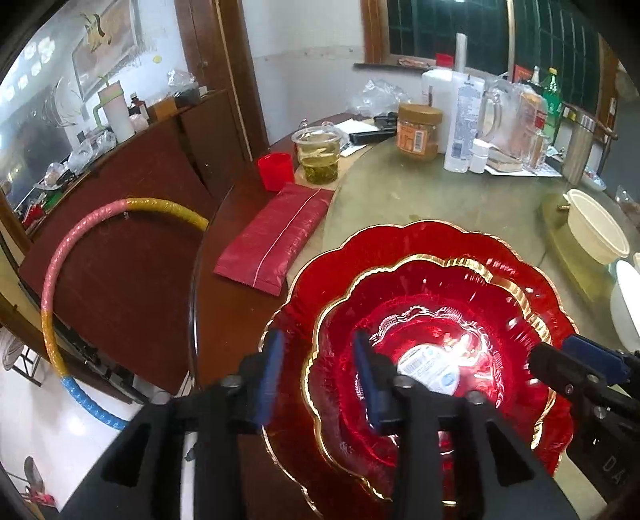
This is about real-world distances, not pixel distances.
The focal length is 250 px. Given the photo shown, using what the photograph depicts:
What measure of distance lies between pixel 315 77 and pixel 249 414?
1.747 metres

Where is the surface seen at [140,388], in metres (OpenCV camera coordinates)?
(-0.833, 0.551, 0.838)

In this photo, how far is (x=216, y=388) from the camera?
7.4cm

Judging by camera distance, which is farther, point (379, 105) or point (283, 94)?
point (283, 94)

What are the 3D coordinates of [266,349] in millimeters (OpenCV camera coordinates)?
(-22, 33, 100)

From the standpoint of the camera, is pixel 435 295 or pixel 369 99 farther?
pixel 369 99

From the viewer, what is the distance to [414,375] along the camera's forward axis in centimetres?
13.7

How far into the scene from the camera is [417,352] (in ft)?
0.484

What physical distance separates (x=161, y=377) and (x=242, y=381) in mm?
1032

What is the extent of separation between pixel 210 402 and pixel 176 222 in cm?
97.3

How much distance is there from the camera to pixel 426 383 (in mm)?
132

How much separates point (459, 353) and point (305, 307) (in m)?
0.110

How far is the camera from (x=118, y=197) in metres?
0.629

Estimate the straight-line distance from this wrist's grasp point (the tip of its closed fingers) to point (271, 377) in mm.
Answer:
48

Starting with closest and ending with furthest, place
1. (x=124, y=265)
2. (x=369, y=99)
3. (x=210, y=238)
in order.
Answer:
(x=210, y=238) → (x=369, y=99) → (x=124, y=265)

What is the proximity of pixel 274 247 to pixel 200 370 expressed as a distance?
0.146 metres

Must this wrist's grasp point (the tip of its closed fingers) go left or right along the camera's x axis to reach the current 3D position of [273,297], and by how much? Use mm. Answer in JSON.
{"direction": "left", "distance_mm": 42}

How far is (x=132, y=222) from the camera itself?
26.64 inches

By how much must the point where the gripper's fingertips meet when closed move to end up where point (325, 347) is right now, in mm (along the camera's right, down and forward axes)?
(5, 9, 7)

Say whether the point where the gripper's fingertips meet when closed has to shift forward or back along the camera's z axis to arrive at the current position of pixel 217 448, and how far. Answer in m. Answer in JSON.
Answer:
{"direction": "back", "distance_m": 0.081}

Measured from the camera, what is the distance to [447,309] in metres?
0.160

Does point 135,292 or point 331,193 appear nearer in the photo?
point 331,193

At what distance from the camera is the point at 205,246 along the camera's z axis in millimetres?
300

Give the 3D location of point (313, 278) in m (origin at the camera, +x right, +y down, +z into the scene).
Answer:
(-0.003, 0.004, 0.150)

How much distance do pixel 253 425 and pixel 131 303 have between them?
36.07 inches

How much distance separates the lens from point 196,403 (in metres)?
0.070

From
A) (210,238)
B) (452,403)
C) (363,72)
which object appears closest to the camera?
(452,403)
